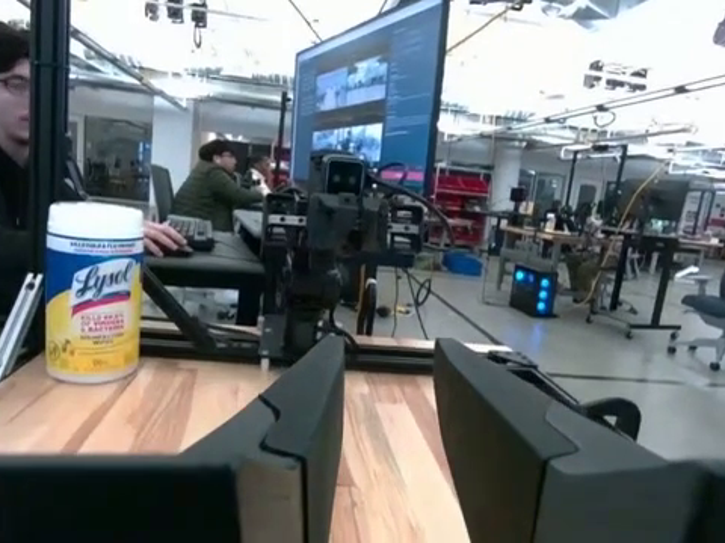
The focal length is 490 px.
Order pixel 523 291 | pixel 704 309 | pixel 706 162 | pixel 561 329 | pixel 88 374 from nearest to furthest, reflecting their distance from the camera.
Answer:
pixel 88 374 < pixel 704 309 < pixel 561 329 < pixel 523 291 < pixel 706 162

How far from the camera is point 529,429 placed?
0.07m

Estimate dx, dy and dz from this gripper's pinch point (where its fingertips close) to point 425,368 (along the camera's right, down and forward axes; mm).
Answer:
(90, 132, 653)

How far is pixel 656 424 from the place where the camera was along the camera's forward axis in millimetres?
2762

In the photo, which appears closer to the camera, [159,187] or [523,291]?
[159,187]

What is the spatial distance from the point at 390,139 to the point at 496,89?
5140 millimetres

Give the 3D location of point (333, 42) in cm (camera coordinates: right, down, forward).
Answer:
(-8.2, -63.4, 135.3)

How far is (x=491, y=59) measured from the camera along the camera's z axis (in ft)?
18.54

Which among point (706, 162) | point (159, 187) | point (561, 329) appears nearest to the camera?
point (159, 187)

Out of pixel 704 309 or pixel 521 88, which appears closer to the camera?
pixel 704 309

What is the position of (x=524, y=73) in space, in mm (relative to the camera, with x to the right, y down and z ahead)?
(1859, -2280, 5686)

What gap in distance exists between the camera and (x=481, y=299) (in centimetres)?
532.9

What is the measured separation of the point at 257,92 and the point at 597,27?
3.82 m

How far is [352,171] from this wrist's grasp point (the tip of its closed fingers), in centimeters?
47.9

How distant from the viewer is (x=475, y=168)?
6.05 metres

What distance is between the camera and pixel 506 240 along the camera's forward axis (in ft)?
20.06

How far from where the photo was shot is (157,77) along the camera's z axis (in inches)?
208.45

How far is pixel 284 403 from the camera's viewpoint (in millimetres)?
72

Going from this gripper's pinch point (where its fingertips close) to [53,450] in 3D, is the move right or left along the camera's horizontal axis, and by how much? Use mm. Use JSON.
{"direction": "left", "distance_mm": 295}

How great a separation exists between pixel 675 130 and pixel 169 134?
217.65 inches

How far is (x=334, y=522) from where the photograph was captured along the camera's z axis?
40.1cm

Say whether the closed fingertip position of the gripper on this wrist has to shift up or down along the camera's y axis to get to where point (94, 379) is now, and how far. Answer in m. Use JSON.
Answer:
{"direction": "down", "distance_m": 0.112}

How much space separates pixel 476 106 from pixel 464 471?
6147 millimetres

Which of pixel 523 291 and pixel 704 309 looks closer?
pixel 704 309

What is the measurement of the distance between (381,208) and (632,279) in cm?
577.7

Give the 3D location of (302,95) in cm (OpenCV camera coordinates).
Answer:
(-18.6, -54.6, 151.5)

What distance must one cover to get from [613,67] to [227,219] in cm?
485.5
